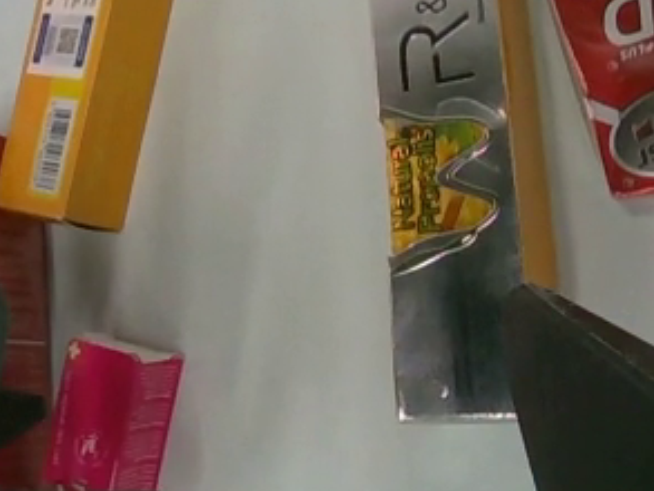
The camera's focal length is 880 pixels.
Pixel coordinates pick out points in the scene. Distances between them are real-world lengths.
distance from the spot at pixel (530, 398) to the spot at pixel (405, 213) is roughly 0.165 meters
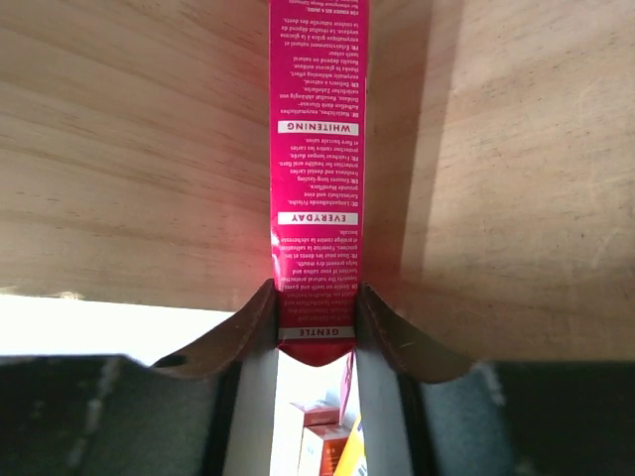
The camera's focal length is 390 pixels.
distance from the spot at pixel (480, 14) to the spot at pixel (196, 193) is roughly 0.121 meters
